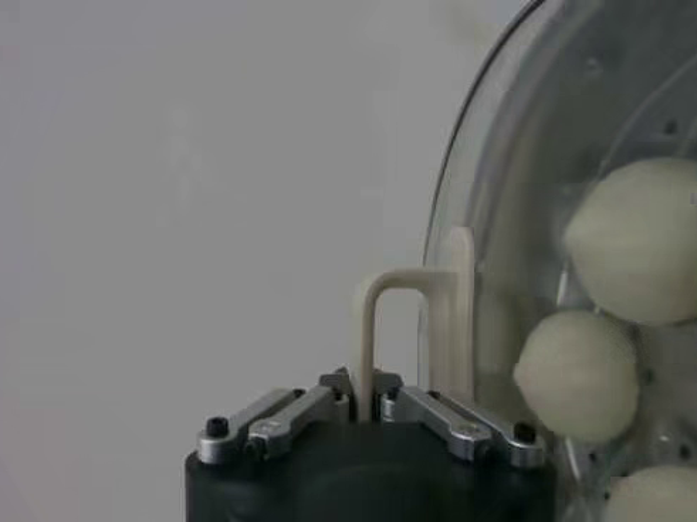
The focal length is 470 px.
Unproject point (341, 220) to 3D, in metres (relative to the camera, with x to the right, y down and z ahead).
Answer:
(-0.008, -0.044, 0.505)

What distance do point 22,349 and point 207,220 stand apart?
227 millimetres

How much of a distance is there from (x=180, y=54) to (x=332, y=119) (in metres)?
0.18

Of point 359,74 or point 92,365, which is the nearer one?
point 92,365

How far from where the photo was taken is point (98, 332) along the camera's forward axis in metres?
0.47

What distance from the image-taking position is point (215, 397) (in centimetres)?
47.6

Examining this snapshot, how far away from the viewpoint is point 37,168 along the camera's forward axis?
0.48 meters

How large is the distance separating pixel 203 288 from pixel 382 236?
19.7cm

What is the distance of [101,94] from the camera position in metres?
0.49

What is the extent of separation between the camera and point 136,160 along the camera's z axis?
0.49 metres

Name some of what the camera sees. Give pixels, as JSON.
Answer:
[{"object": "baozi", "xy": [650, 239]}]

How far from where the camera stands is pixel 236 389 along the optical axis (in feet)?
1.57

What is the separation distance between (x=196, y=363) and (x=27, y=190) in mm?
252

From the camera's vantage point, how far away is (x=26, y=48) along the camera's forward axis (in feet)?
1.60

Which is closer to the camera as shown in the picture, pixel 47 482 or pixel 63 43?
pixel 47 482

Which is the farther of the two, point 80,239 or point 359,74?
point 359,74

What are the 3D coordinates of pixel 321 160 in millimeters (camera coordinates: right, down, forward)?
(-30, -109, 509)

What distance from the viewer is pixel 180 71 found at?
0.50 metres
